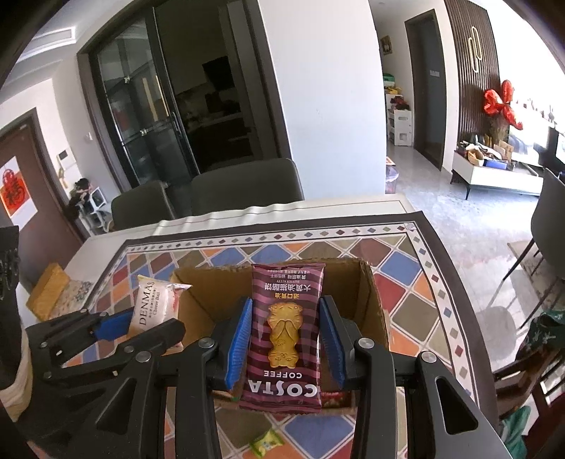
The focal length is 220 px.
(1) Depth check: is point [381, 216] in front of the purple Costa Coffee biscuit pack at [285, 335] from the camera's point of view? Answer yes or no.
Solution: no
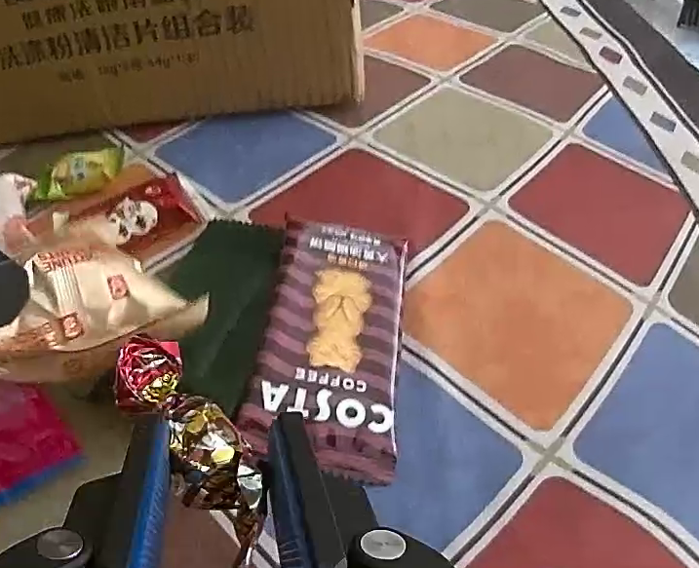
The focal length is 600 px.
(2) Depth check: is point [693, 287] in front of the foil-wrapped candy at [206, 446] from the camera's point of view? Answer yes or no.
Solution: no
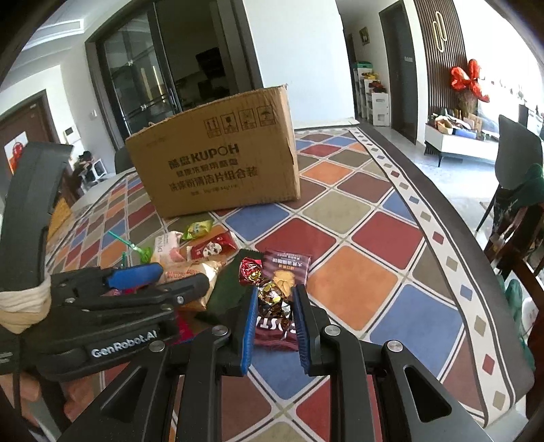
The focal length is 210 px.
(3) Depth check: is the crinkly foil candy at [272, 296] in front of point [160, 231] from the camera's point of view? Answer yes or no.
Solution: yes
